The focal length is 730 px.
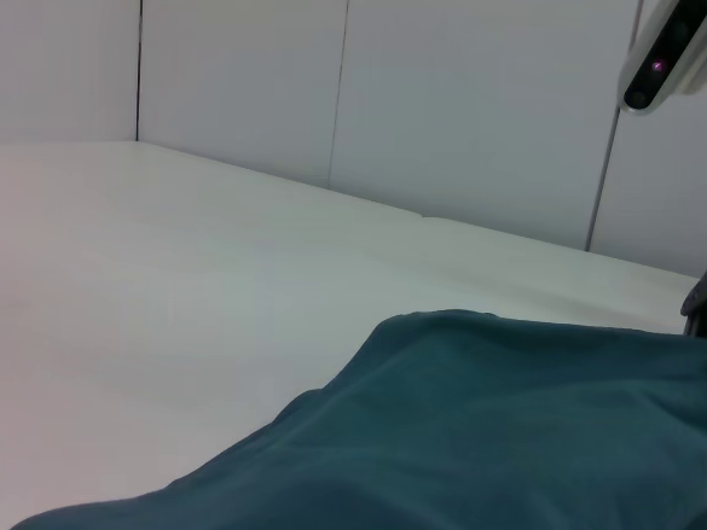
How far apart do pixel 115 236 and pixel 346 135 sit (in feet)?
1.419

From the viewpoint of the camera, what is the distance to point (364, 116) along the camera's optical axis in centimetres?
101.1

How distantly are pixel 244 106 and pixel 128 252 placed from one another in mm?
525

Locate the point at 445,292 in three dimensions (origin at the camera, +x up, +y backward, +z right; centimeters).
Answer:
(-2.4, -63.7, 7.9)

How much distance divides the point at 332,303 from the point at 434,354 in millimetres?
223

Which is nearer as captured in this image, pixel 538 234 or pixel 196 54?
pixel 538 234

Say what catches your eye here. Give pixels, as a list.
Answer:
- shirt [510,444]

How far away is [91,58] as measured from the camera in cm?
112.1

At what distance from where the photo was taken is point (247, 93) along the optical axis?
1108mm

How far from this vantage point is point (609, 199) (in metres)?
0.855

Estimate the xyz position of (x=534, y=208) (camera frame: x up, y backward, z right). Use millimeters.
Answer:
(69, -905, 221)

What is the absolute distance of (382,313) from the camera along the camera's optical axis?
565mm

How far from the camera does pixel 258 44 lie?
1.078m

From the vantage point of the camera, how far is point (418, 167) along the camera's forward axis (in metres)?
0.981

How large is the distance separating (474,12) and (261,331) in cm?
57.3

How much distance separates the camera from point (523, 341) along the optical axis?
37.3 cm

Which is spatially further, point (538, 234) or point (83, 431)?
point (538, 234)

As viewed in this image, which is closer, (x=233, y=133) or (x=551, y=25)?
(x=551, y=25)
